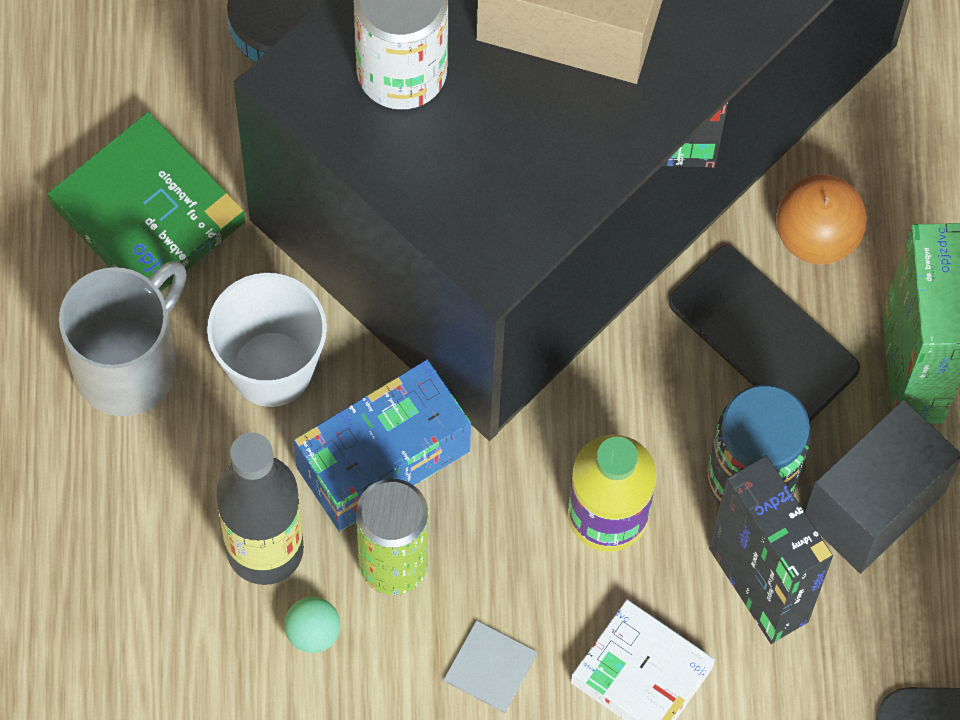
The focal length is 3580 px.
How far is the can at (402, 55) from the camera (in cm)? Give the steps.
Actual size ≈ 6.4 cm
Endpoints: (356, 55), (446, 55)
Apparent size = 446 - 356 = 90 px
Distance = focal length · actual size / apparent size = 3580 · 6.4 / 90 = 254.6 cm
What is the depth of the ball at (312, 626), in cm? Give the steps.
Actual size ≈ 4.1 cm
Endpoints: (312, 597), (312, 652)
Apparent size = 652 - 597 = 55 px
Distance = focal length · actual size / apparent size = 3580 · 4.1 / 55 = 266.9 cm
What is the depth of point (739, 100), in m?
2.888
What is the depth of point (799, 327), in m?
2.823
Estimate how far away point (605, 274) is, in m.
2.835
